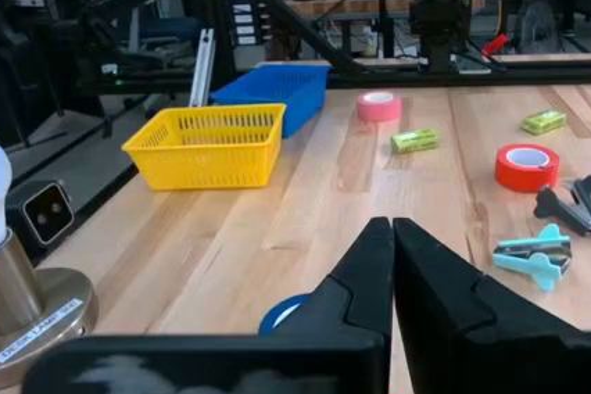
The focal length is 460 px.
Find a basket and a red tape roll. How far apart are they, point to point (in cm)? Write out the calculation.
Basket: at (203, 147), depth ≈ 45.1 cm
Red tape roll: at (527, 163), depth ≈ 46.0 cm
Difference across the image ≈ 32.7 cm
Depth difference = 46.0 - 45.1 = 0.9 cm
Distance = sqrt(difference across the image^2 + depth difference^2) = sqrt(32.7^2 + 0.9^2) = 32.7 cm
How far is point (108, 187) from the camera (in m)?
0.493
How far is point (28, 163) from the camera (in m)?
2.926
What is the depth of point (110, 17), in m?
0.809
